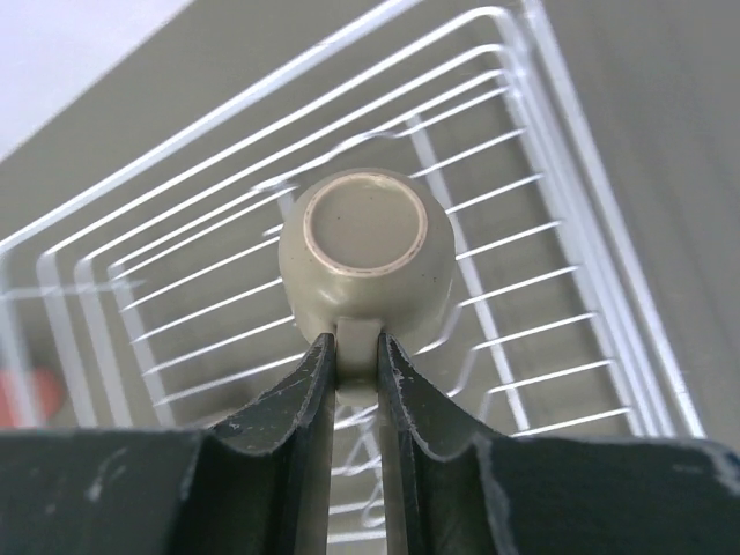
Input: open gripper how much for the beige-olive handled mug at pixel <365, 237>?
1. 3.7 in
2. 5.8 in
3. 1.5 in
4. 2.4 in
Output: 4
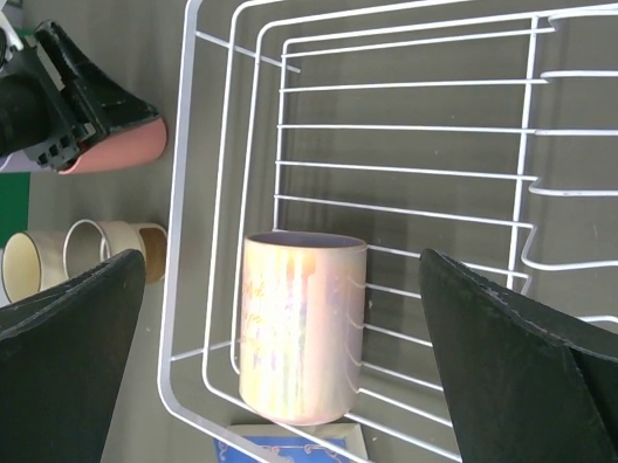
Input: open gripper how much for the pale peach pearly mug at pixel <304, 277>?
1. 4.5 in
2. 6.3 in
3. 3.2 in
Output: 3
